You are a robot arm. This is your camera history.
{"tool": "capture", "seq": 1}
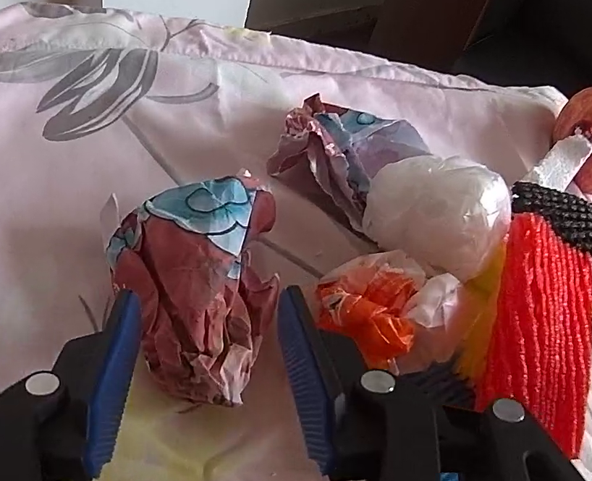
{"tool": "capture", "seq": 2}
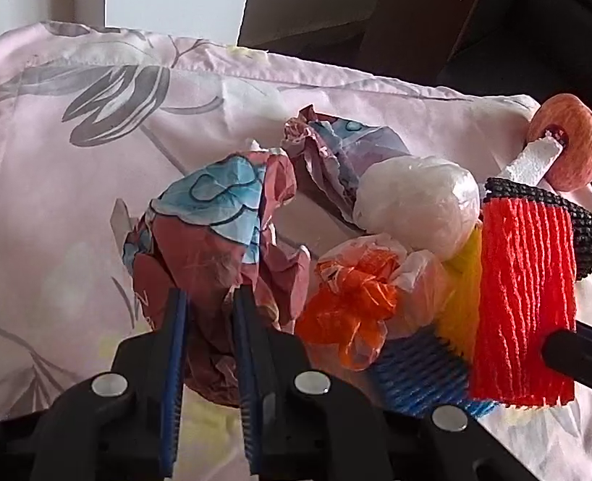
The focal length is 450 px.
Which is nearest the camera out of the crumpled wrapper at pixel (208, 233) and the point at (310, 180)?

the crumpled wrapper at pixel (208, 233)

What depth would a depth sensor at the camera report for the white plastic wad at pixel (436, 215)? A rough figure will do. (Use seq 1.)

17 centimeters

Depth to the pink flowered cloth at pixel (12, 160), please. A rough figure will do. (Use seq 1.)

18 centimeters

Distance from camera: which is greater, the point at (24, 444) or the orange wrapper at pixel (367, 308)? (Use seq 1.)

the orange wrapper at pixel (367, 308)

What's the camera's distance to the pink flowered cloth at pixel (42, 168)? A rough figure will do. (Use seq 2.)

21 centimeters

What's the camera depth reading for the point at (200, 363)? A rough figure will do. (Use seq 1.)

13 centimeters

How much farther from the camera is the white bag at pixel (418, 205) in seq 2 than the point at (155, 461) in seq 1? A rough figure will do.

7 centimeters

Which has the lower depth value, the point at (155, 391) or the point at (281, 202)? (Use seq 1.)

the point at (155, 391)

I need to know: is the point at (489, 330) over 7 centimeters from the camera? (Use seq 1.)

yes

